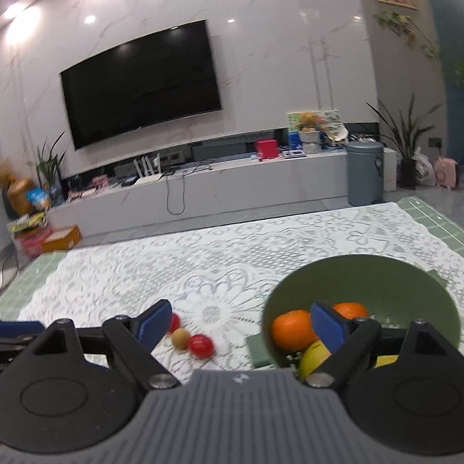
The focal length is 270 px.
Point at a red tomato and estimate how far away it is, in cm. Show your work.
Location: (201, 345)
Edges: (191, 336), (211, 356)
Apparent span = √((211 - 191)² + (356 - 336)²) = 28 px
Real span ≈ 3.3 cm
Distance = focal length · real span / apparent span = 270 · 3.3 / 28 = 31.8 cm
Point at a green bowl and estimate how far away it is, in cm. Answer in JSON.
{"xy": [395, 290], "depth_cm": 27.9}
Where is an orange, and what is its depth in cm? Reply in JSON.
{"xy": [292, 332], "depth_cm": 23.2}
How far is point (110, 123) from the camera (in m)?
1.69
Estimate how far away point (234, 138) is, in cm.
189.4
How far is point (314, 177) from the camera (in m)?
1.72
